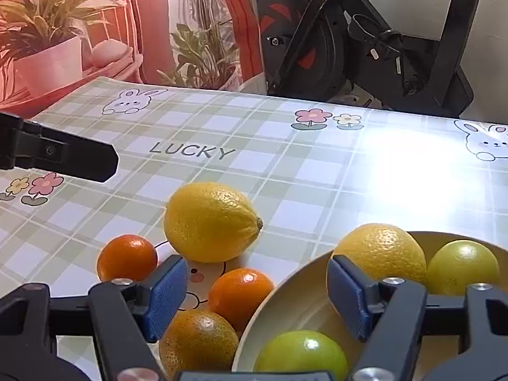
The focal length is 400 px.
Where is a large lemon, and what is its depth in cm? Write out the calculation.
Location: (210, 223)
Endpoints: (177, 190), (240, 253)
Size in the image = sqrt((240 - 177)**2 + (253 - 190)**2) = 89 px
Real size ~ 5.8 cm
Depth = focal length * real size / size in the image = 400 * 5.8 / 89 = 26.1 cm
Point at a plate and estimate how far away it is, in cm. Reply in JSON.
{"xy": [298, 303], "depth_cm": 21.8}
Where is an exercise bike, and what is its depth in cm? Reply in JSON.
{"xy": [324, 38], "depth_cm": 113.4}
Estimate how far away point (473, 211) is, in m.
0.278
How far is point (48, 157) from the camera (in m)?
0.148
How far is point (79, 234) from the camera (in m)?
0.311
